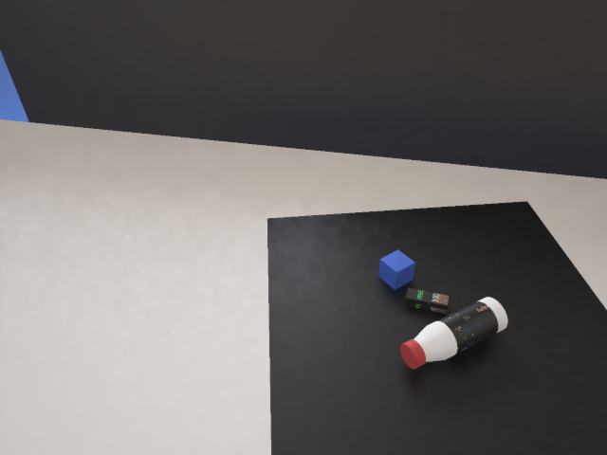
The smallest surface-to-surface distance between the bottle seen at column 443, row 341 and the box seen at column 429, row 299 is 0.8 in.
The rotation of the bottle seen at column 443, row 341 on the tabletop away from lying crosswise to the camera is 28°.
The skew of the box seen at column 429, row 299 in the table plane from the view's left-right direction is 18°.
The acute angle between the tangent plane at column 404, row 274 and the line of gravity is 1°.
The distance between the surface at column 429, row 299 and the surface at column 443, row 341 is 3.5 in.
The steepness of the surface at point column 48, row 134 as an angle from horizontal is 0°.
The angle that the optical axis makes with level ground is 38°.
